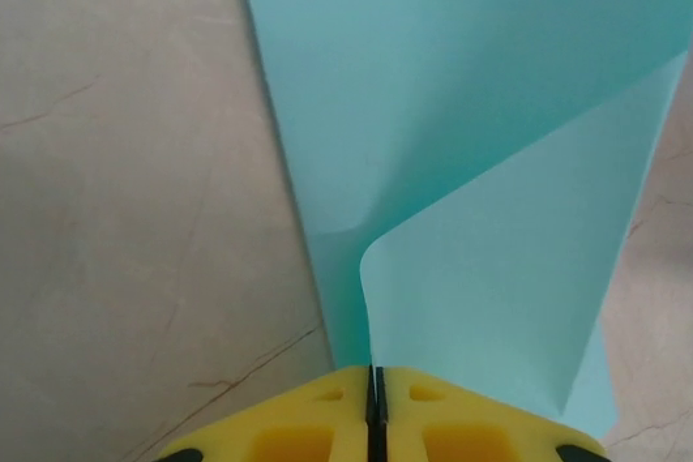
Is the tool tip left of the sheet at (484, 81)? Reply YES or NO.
YES.
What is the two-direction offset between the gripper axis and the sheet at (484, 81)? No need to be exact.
Right 3cm / up 4cm.
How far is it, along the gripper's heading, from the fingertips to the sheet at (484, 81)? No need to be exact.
Around 7cm.
